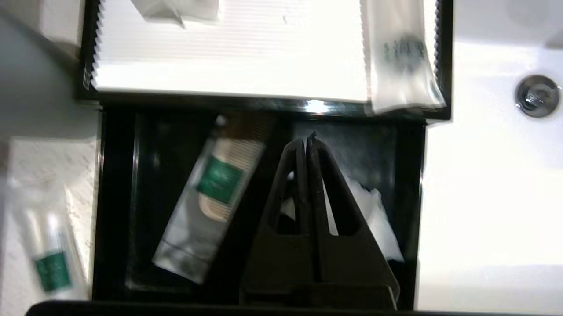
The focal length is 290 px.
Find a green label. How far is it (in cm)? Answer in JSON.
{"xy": [221, 177], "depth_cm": 20.7}
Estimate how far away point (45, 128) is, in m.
0.17
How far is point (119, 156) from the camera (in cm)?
19.6
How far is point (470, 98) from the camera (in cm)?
37.3
